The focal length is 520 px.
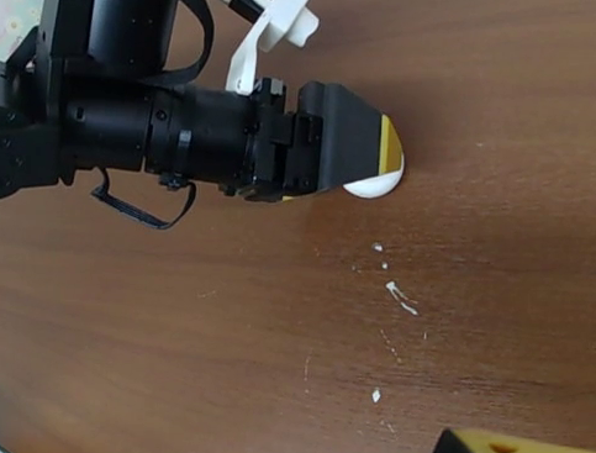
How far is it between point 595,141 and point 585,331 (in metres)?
0.124

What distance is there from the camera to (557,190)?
300 millimetres

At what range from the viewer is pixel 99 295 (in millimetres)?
449

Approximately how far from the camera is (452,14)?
39.2 cm

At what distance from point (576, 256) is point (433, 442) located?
5.44 inches

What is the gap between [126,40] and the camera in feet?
0.774

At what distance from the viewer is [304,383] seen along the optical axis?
330mm

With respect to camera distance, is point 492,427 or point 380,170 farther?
point 380,170

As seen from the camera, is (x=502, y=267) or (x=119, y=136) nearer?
(x=119, y=136)

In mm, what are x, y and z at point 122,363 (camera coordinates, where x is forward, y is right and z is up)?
(405, -143, -115)

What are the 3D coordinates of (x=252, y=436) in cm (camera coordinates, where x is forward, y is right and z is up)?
(32.9, -2.7, -14.1)

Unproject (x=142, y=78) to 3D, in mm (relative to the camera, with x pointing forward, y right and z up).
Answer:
(260, -81, 79)

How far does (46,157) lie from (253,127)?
0.111m

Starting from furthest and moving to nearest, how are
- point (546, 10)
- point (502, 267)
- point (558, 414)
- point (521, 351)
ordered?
point (546, 10) > point (502, 267) > point (521, 351) > point (558, 414)

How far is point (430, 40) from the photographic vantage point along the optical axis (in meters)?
0.393

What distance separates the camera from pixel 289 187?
0.293m

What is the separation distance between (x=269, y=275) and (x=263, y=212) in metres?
0.053

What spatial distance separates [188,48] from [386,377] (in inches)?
16.20

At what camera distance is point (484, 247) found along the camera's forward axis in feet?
1.019

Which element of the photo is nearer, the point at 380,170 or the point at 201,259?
the point at 380,170

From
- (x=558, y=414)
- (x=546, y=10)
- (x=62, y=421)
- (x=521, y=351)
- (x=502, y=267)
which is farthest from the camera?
(x=62, y=421)

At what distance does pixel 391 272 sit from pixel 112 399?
0.247 m

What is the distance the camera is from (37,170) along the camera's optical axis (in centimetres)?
24.0
